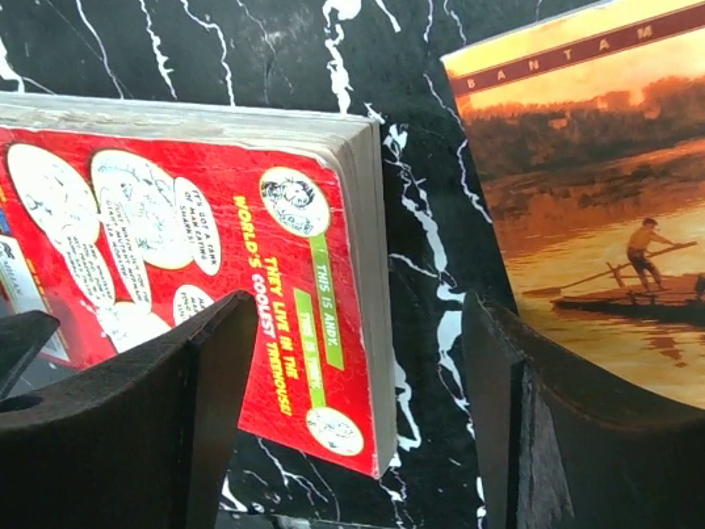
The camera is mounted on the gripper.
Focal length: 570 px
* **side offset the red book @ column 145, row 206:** Left 0.071 m.
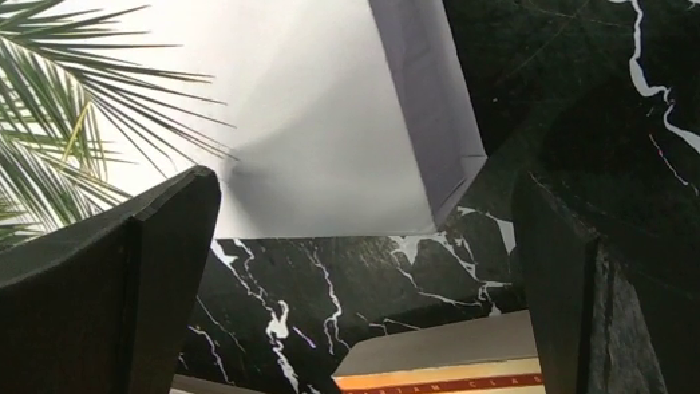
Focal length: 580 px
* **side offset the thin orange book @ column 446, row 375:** Right 0.024 m.
